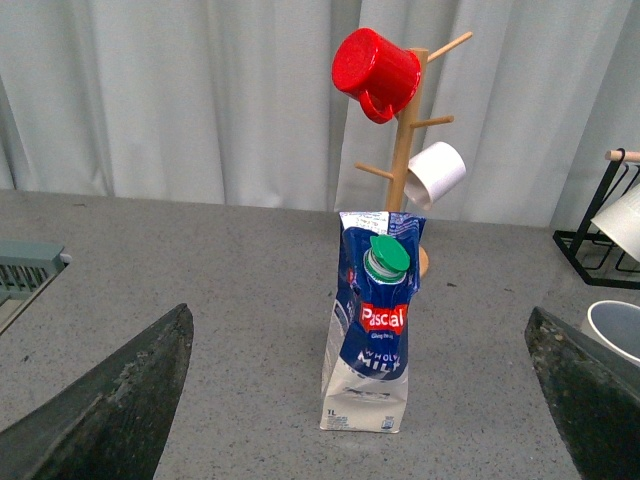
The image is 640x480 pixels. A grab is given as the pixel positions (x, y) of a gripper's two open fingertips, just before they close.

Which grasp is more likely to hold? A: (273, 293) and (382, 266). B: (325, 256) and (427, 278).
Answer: B

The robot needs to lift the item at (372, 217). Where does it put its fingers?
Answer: [[327, 277], [437, 268]]

